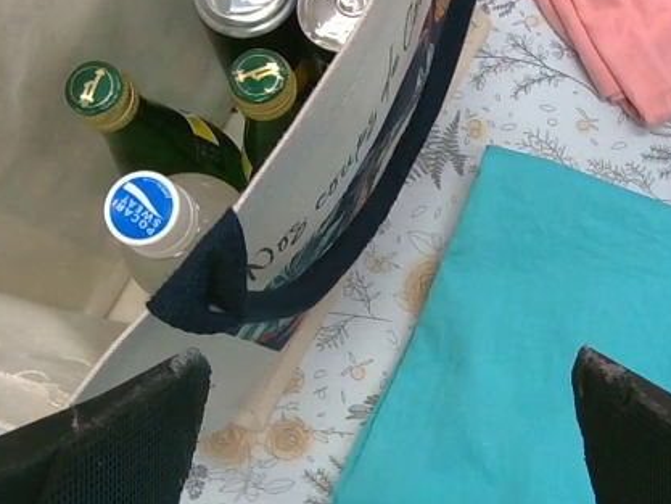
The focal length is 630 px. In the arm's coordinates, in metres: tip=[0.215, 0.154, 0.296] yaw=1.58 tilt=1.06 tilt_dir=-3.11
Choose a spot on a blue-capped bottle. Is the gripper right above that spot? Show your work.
Blue-capped bottle: at (158, 214)
Where the gripper would land: (409, 389)
Error right in the image ≈ -0.090 m
Error up in the image ≈ 0.060 m
Image right, in the arm's axes = (cos(yaw), sin(yaw)) = (cos(1.58), sin(1.58)) = (-0.009, 1.000)
Image up, in the arm's axes = (-sin(yaw), cos(yaw)) = (-1.000, -0.009)
Move = error right × image right + error up × image up = -0.090 × (-0.009, 1.000) + 0.060 × (-1.000, -0.009) = (-0.059, -0.091) m
Target = tip + move = (0.215, 0.154) + (-0.059, -0.091) = (0.156, 0.063) m
Length of the move = √((-0.059)² + (-0.091)²) = 0.108 m
Lined up (within 0.02 m)? 0.108 ≥ 0.02, so no
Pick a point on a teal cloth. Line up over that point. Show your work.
Teal cloth: at (465, 480)
Where the gripper would land: (409, 389)
Error right in the image ≈ 0.034 m
Error up in the image ≈ -0.056 m
Image right, in the arm's axes = (cos(yaw), sin(yaw)) = (cos(1.58), sin(1.58)) = (-0.009, 1.000)
Image up, in the arm's axes = (-sin(yaw), cos(yaw)) = (-1.000, -0.009)
Move = error right × image right + error up × image up = 0.034 × (-0.009, 1.000) + (-0.056) × (-1.000, -0.009) = (0.056, 0.035) m
Target = tip + move = (0.215, 0.154) + (0.056, 0.035) = (0.271, 0.189) m
Length of the move = √(0.056² + 0.035²) = 0.066 m
Lined up before moving (within 0.02 m)? 0.066 ≥ 0.02, so no
